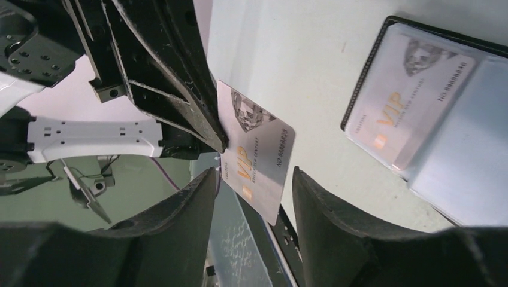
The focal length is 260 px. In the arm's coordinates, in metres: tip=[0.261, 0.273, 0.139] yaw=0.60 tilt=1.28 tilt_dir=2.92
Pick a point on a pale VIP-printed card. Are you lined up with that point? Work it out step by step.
Pale VIP-printed card: pixel (256, 146)
Where the gripper would land if lowered straight down: (258, 172)
Gap right in the image ~ 0.009 m
Gap up in the image ~ 0.017 m
Image right, in the arm's axes = (cos(yaw), sin(yaw)) = (cos(0.60), sin(0.60)) = (0.825, 0.565)
Image up, in the arm's axes = (-sin(yaw), cos(yaw)) = (-0.565, 0.825)
Move = gap right * image right + gap up * image up = 0.009 * (0.825, 0.565) + 0.017 * (-0.565, 0.825) = (-0.002, 0.019) m
Target = tip + move = (0.261, 0.273) + (-0.002, 0.019) = (0.259, 0.292) m
Distance to move = sqrt((-0.002)**2 + 0.019**2) = 0.019 m
Lined up (within 0.02 m)? 0.019 < 0.02, so yes
